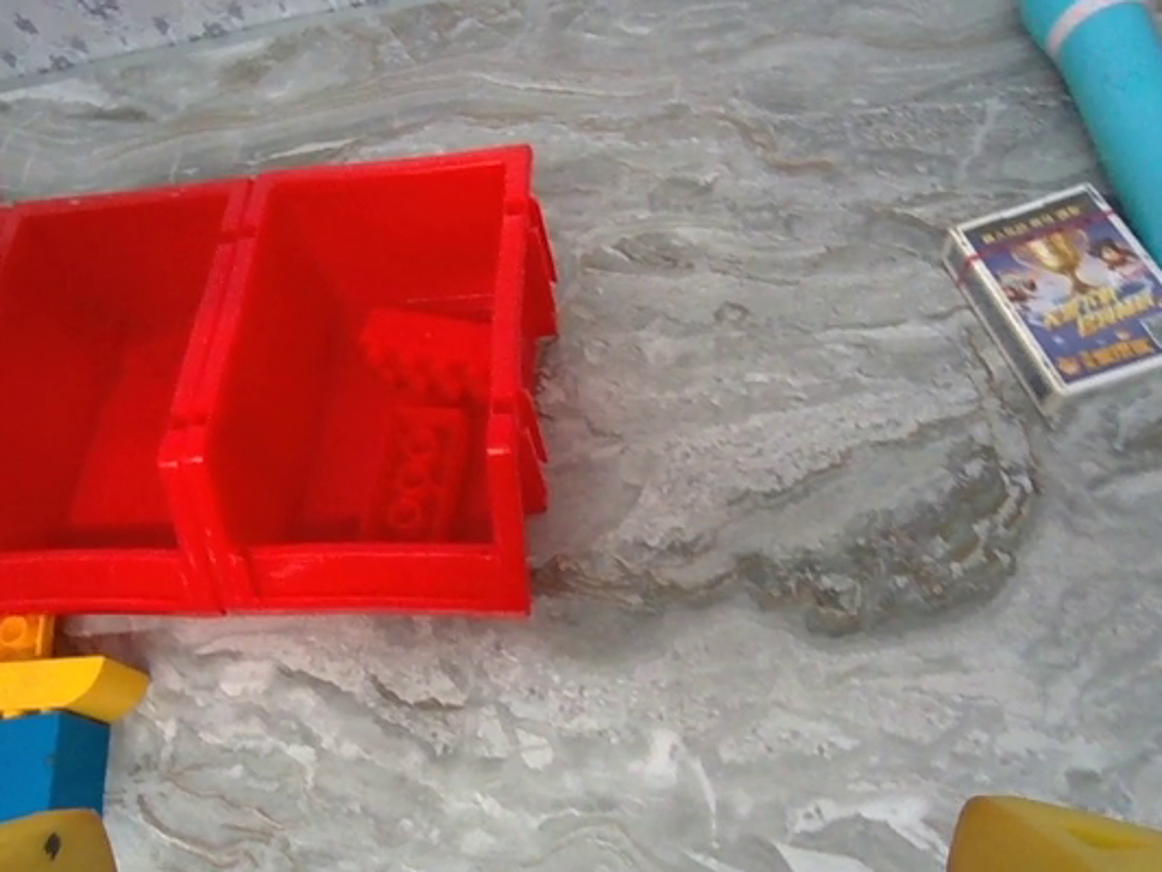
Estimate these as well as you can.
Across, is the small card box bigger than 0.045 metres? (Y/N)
Y
